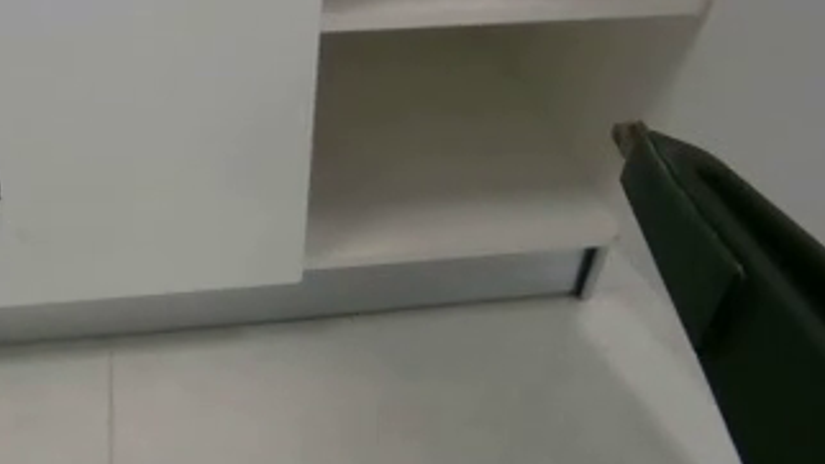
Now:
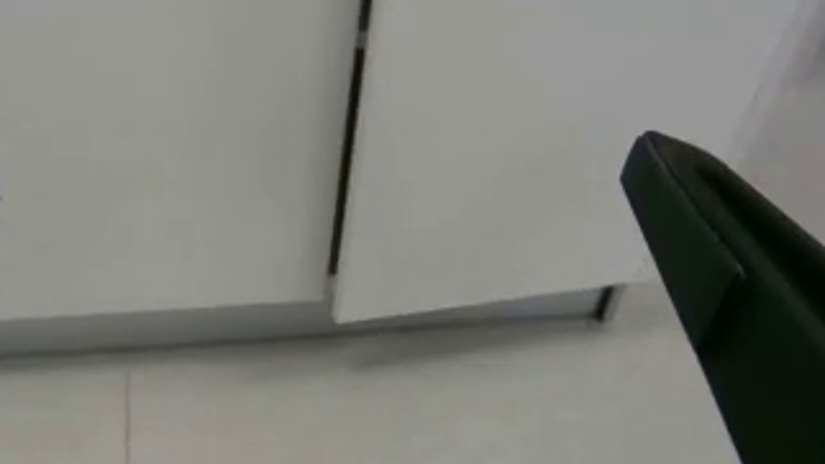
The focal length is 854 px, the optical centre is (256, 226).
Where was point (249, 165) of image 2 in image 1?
[221, 150]
